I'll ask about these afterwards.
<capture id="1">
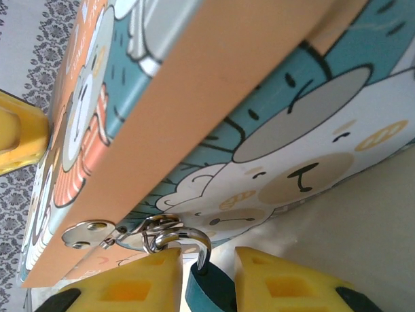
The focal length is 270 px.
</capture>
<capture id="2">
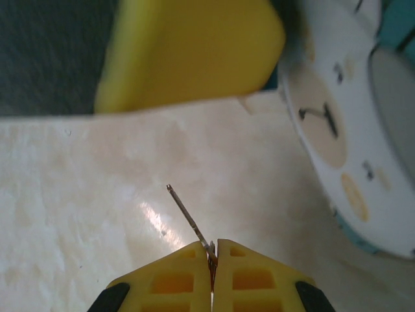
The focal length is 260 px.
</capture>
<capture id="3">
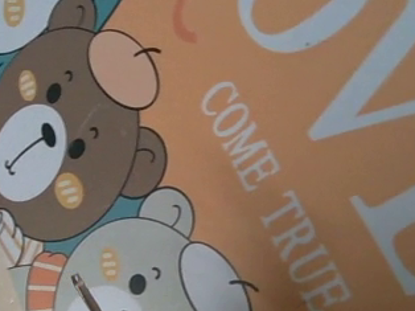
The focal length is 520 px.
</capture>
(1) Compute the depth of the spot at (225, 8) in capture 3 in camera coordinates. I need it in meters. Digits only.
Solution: 0.102
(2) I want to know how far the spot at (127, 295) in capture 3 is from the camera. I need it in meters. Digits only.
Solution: 0.104
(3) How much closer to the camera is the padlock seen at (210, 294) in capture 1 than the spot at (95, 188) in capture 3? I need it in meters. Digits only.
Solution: 0.022
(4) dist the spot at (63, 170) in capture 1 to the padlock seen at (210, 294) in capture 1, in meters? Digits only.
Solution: 0.061
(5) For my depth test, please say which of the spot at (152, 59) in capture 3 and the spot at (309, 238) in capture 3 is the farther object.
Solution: spot at (152, 59) in capture 3
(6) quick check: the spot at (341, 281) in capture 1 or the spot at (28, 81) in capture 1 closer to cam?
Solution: spot at (341, 281) in capture 1
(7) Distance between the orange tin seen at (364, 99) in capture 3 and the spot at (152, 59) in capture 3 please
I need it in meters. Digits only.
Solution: 0.043
